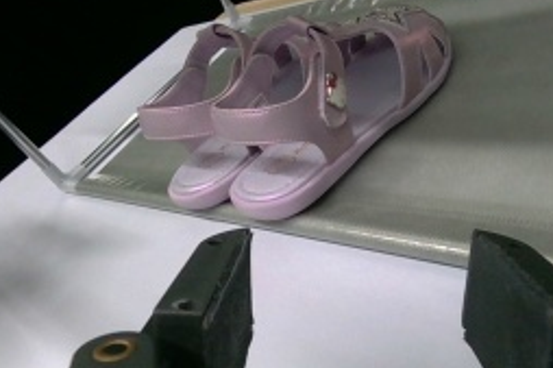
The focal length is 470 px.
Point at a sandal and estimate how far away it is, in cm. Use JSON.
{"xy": [373, 62], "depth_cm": 30.2}
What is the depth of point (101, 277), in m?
0.298
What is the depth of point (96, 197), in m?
0.380
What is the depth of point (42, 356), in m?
0.269
